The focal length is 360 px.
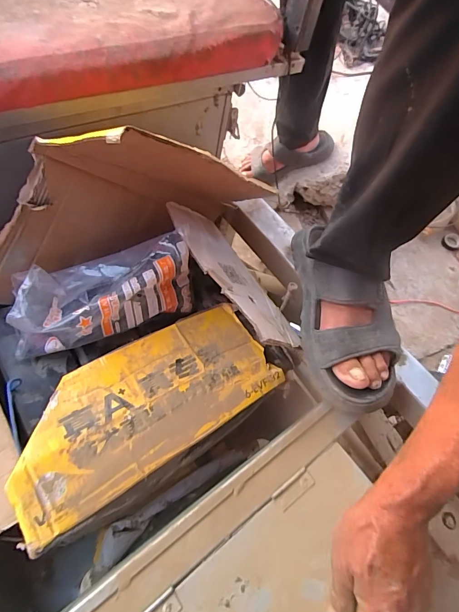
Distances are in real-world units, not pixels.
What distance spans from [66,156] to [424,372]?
52.1cm

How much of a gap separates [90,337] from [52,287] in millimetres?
72

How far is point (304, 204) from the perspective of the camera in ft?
3.74

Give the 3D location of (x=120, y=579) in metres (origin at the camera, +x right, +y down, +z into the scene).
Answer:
(-0.097, 0.244, 0.334)

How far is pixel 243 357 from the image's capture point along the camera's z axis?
0.47 m

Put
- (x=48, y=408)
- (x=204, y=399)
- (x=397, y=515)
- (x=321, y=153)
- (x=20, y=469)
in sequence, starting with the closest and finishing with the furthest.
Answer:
(x=397, y=515)
(x=20, y=469)
(x=48, y=408)
(x=204, y=399)
(x=321, y=153)

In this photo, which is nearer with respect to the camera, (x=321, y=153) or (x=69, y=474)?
(x=69, y=474)

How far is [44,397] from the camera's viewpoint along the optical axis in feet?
1.39

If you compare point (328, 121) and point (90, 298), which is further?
point (328, 121)

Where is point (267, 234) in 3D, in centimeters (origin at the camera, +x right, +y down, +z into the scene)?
(6.2, -11.7, 58.6)

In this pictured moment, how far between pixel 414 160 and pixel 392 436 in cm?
48.6

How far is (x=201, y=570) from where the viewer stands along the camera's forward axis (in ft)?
1.15

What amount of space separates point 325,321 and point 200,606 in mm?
322

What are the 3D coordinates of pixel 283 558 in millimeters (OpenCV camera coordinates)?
(53, 246, 363)

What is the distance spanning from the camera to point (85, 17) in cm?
45.0

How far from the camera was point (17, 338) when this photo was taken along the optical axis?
0.46 m

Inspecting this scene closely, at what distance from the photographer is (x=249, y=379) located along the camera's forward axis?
457 millimetres

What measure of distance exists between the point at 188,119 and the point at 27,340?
1.306 ft

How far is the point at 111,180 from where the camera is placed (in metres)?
0.45

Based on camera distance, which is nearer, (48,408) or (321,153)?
(48,408)

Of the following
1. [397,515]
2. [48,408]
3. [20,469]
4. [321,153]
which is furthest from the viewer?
[321,153]

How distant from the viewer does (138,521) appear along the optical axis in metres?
0.50

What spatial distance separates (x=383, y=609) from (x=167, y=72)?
592 millimetres
